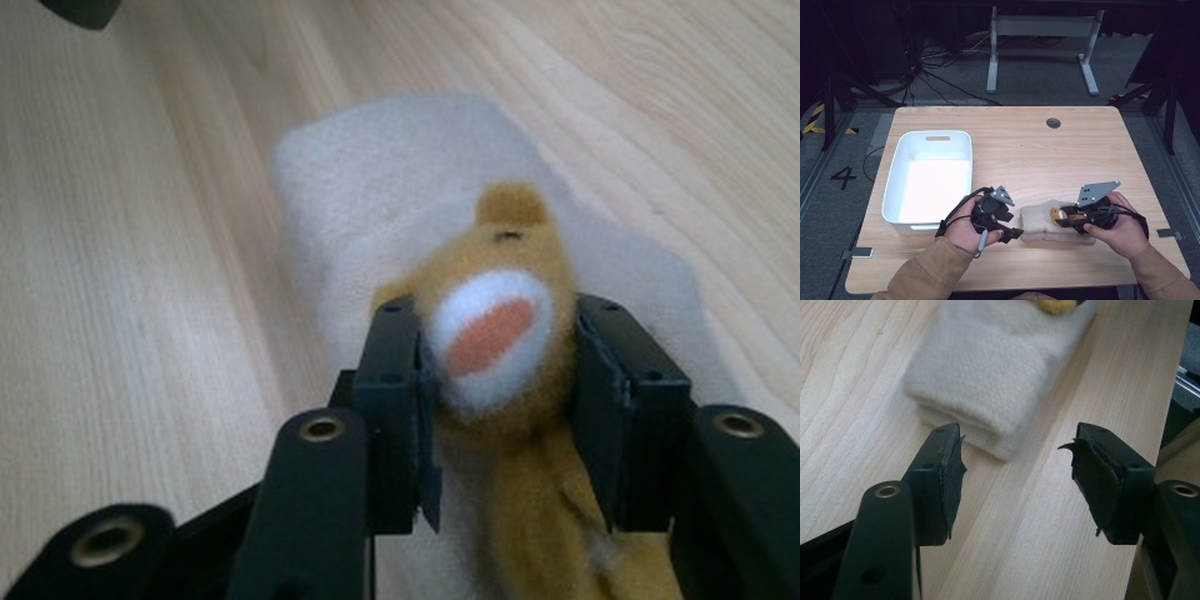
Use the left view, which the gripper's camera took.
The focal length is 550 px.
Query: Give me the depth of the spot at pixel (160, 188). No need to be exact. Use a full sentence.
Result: The spot at pixel (160, 188) has a depth from the camera of 213 millimeters.
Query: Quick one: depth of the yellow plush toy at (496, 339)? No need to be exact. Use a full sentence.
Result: The camera's distance to the yellow plush toy at (496, 339) comes out to 84 millimeters.
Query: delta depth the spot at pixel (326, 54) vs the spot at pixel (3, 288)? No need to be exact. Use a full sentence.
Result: The camera's distance to the spot at pixel (326, 54) is greater than its distance to the spot at pixel (3, 288) by 37 millimeters.
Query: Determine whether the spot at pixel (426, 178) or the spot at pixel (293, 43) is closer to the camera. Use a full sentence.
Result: Of the two, the spot at pixel (426, 178) and the spot at pixel (293, 43), the one nearest the camera is the spot at pixel (426, 178).
